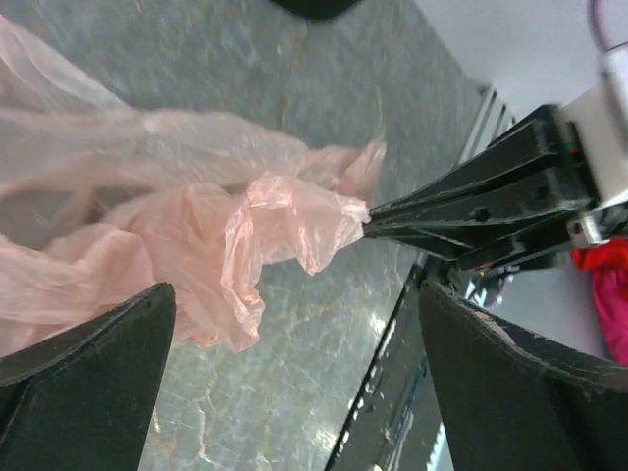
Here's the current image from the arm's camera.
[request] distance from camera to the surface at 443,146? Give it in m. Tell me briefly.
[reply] The z-distance from the camera to the surface at 443,146 is 0.572 m.
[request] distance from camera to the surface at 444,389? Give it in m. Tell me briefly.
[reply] The z-distance from the camera to the surface at 444,389 is 0.121 m.
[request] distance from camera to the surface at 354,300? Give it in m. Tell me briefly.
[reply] The z-distance from the camera to the surface at 354,300 is 0.421 m.
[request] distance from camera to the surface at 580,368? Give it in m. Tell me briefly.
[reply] The z-distance from the camera to the surface at 580,368 is 0.075 m.
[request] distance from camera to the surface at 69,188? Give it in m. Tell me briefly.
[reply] The z-distance from the camera to the surface at 69,188 is 0.262 m.
